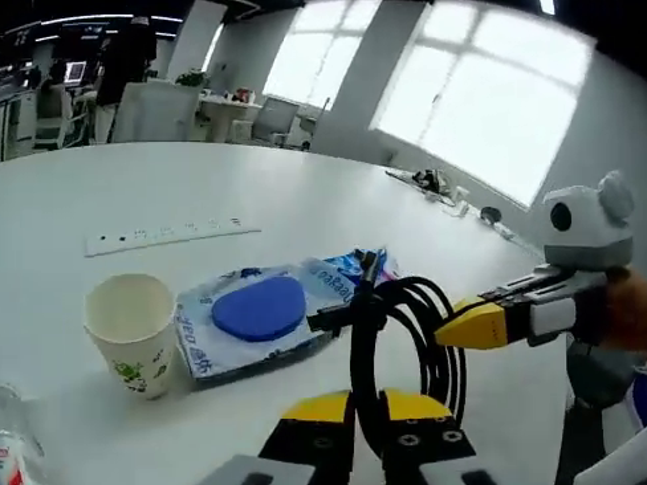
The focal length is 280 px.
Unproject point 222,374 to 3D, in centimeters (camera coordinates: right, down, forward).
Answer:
(-9.4, 11.3, 21.7)

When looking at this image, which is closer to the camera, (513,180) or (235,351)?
(235,351)

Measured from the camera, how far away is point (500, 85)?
174.6 centimetres

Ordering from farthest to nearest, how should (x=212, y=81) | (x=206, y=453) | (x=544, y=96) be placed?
(x=212, y=81) → (x=544, y=96) → (x=206, y=453)

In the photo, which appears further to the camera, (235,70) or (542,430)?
(235,70)

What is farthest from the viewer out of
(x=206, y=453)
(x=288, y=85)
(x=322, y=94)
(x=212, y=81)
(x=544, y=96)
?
(x=212, y=81)

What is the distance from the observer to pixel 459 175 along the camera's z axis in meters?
2.10

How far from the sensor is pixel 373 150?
8.777 ft

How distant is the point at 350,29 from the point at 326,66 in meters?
0.61

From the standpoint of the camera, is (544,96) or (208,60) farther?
(208,60)

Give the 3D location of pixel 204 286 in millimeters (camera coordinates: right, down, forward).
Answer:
(-133, 46, 288)

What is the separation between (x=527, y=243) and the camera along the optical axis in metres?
1.32

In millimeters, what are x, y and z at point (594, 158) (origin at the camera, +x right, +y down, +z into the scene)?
(1941, -709, 1257)

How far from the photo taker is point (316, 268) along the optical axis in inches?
13.97

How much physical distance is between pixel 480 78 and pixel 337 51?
1.92 meters

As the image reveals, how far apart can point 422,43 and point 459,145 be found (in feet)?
4.01

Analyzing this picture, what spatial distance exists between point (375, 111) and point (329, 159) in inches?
69.12

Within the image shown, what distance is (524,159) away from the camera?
5.641 feet

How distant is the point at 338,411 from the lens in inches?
3.45

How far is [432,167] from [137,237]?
93.09 inches

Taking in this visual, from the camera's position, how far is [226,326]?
0.25 meters

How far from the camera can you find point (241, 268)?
0.36 metres

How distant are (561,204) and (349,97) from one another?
3089mm
